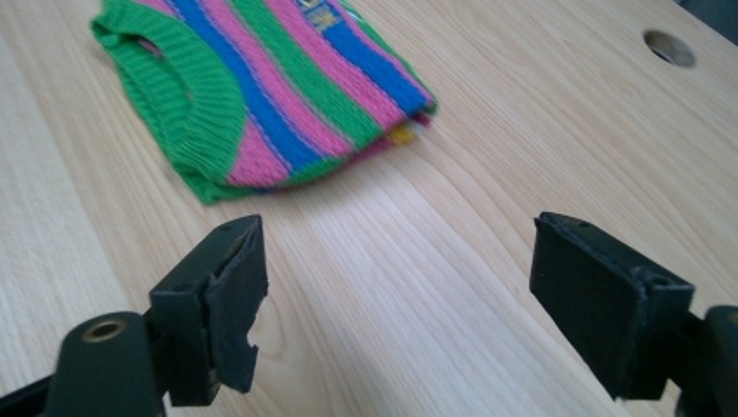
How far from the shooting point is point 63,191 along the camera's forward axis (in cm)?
15.7

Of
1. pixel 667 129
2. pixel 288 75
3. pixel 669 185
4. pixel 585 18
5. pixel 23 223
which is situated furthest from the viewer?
pixel 585 18

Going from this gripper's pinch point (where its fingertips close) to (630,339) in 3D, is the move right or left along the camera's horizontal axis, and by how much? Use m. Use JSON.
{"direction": "right", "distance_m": 0.037}

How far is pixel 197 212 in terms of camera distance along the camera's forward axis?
0.164 metres

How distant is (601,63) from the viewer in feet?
0.953

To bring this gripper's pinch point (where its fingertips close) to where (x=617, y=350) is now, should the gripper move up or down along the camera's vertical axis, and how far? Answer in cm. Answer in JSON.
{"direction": "down", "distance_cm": 1.8}

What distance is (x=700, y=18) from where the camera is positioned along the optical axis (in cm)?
37.4

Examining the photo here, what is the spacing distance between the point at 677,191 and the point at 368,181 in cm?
19.9

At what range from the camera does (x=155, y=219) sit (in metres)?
0.159

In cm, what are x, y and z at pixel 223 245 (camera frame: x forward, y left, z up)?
(7.7, 2.9, -0.7)

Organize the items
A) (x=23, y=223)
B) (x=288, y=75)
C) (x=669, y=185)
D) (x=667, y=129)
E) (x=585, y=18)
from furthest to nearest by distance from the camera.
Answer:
(x=585, y=18) > (x=667, y=129) > (x=669, y=185) > (x=288, y=75) > (x=23, y=223)

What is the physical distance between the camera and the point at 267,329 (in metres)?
0.148

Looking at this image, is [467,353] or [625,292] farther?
[467,353]

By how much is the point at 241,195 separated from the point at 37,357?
3.57 inches

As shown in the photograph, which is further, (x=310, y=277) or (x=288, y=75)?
(x=288, y=75)

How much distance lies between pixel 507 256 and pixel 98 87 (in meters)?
0.218

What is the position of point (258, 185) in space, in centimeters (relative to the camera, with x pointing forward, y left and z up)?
(16.4, 4.7, 1.1)

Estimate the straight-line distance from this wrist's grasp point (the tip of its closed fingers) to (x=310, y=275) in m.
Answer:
0.062

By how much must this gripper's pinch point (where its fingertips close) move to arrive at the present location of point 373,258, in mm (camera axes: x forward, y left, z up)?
(58, 6, -14)

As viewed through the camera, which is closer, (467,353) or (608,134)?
(467,353)

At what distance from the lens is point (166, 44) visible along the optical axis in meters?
0.188

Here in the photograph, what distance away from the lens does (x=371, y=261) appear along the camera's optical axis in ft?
0.557

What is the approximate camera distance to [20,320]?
0.434 feet

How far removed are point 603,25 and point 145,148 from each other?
0.363m

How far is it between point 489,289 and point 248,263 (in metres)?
0.127

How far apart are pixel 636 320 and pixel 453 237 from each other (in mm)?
120

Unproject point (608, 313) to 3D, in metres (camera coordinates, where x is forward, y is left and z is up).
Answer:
(0.071, -0.046, -0.020)
